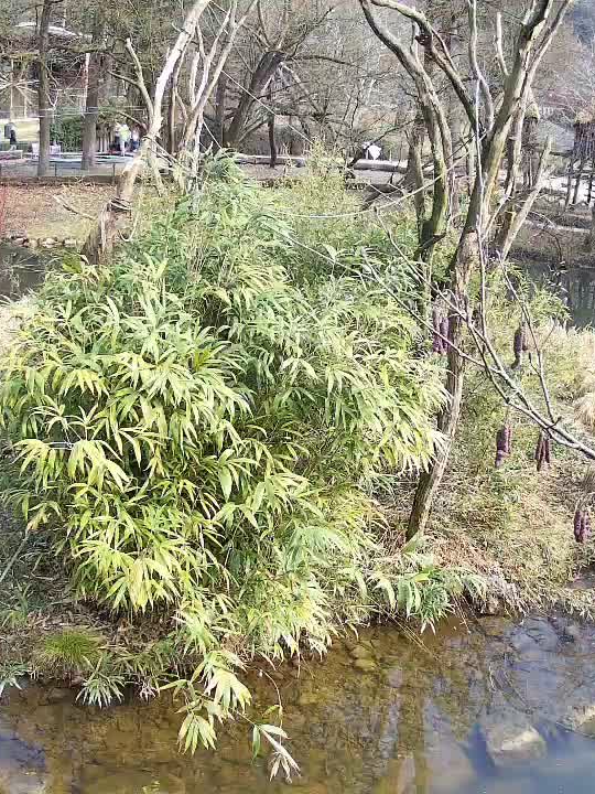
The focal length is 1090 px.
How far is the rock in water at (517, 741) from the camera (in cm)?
542.2
